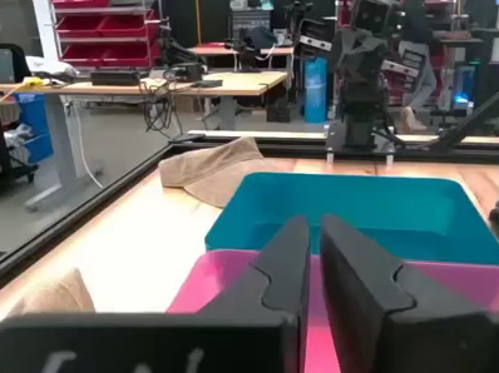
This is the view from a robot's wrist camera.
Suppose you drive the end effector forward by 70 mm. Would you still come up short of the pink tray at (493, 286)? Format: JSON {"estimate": true}
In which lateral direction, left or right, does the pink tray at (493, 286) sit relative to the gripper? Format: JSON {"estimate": "right"}
